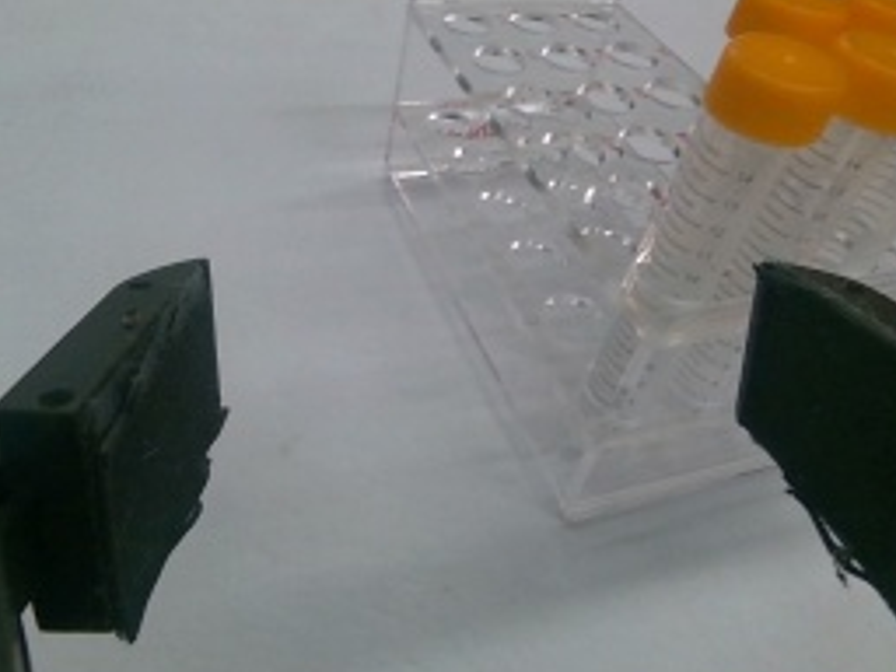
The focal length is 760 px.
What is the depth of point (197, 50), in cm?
34.7
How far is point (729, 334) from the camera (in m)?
0.16
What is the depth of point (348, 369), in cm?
22.5
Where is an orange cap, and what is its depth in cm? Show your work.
Location: (775, 85)
Endpoints: (719, 61), (828, 116)
Size in pixels = sqrt((828 - 719)**2 + (116 - 61)**2) = 122 px
Actual size ~ 2.0 cm
Depth = focal length * actual size / size in pixels = 760 * 2.0 / 122 = 12.5 cm
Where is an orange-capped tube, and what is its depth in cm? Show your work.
Location: (785, 5)
Endpoints: (735, 3), (846, 12)
Size in pixels = sqrt((846 - 735)**2 + (12 - 3)**2) = 111 px
Actual size ~ 2.1 cm
Depth = focal length * actual size / size in pixels = 760 * 2.1 / 111 = 14.4 cm
